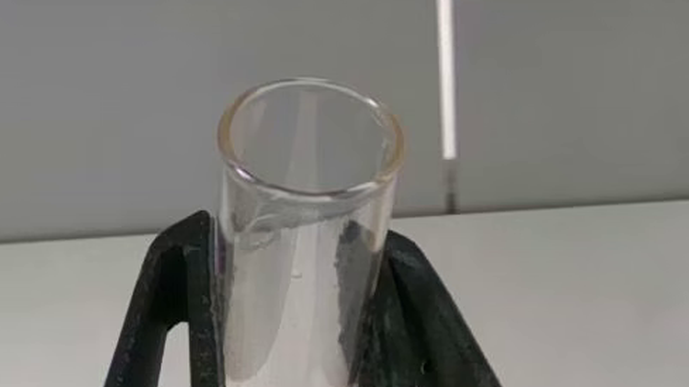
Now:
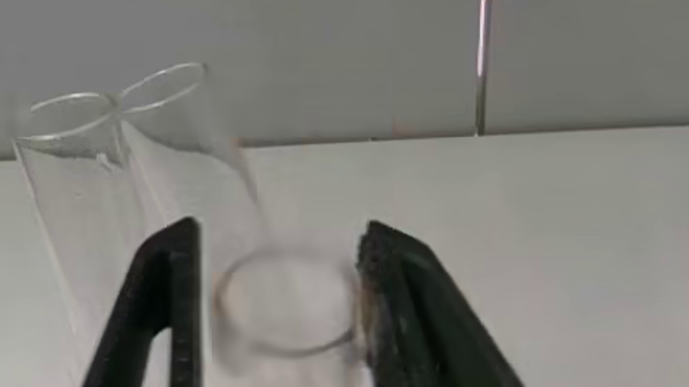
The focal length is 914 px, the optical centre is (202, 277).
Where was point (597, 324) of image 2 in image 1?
[550, 382]
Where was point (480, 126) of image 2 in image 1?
[451, 205]
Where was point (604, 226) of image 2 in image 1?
[558, 295]
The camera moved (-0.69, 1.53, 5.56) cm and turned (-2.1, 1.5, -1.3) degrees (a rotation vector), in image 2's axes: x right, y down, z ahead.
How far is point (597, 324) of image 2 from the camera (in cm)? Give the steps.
In image 1: (550, 382)
Lens distortion: small
Without the rotation = (550, 382) rotated by (2.1, -1.5, 1.3) degrees = (520, 355)
Parallax in x = 520 − 597 = -77 px
Pixels from centre = 520 − 202 = 318 px
Depth = (focal length × move right − pixels from centre × move ahead) / parallax = (914 × (-0.69) − 318 × 5.56) / (-77) = (-630.66 − 1768.08) / (-77) = -2398.74 / (-77) = 31.2 cm
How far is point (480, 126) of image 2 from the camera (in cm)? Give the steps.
In image 1: (451, 205)
Lens distortion: small
Without the rotation = (451, 205) rotated by (2.1, -1.5, 1.3) degrees = (428, 177)
Parallax in x = 428 − 480 = -52 px
Pixels from centre = 428 − 202 = 226 px
Depth = (focal length × move right − pixels from centre × move ahead) / parallax = (914 × (-0.69) − 226 × 5.56) / (-52) = (-630.66 − 1256.56) / (-52) = -1887.22 / (-52) = 36.3 cm
